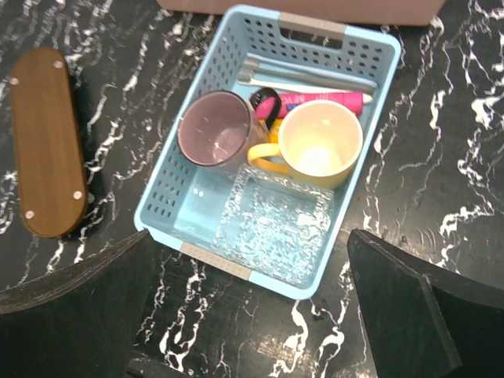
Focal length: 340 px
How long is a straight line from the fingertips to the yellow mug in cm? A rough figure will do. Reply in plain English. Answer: Straight-line range from the fingertips to the yellow mug: 24 centimeters.
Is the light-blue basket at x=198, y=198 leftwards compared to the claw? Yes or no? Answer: Yes.
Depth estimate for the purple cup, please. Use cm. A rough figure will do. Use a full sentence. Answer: In camera coordinates, the purple cup has a depth of 43 centimeters.
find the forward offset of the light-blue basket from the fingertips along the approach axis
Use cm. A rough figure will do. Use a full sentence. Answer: Moving straight along its axis, the tool tip reaches the level of the light-blue basket after 20 centimeters.
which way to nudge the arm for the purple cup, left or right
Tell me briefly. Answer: Measured against the claw, the purple cup lies left.
